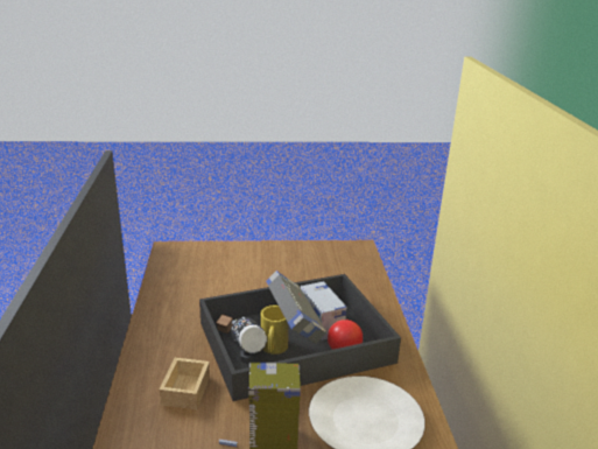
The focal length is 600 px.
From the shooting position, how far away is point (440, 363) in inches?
76.90

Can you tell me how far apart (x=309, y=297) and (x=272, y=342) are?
0.597 feet

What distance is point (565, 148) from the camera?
119.3cm

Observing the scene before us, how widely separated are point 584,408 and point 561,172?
0.452m

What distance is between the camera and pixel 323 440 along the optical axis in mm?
1183

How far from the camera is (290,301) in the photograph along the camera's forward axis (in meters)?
1.372

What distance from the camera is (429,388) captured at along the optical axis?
52.43 inches

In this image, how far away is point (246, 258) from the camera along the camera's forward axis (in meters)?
1.832

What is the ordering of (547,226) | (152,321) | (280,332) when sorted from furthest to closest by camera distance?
(152,321)
(280,332)
(547,226)

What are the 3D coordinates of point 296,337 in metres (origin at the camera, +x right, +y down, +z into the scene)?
(-0.006, 0.279, 1.477)

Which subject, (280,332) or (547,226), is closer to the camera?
(547,226)

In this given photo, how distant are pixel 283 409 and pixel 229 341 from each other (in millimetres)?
390

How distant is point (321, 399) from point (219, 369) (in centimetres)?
24.8

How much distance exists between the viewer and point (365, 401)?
128.1cm

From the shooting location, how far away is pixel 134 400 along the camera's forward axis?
126.0 centimetres

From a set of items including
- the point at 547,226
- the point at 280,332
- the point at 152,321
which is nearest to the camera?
the point at 547,226

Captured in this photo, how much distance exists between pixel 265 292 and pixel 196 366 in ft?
0.974

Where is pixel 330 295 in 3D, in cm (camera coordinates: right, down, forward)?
(7.8, 17.8, 150.2)

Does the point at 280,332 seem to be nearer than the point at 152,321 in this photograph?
Yes

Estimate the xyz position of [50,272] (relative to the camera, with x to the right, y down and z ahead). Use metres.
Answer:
(-0.506, 0.098, 1.207)

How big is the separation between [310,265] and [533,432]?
2.488ft

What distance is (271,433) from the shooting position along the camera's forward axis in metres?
1.119
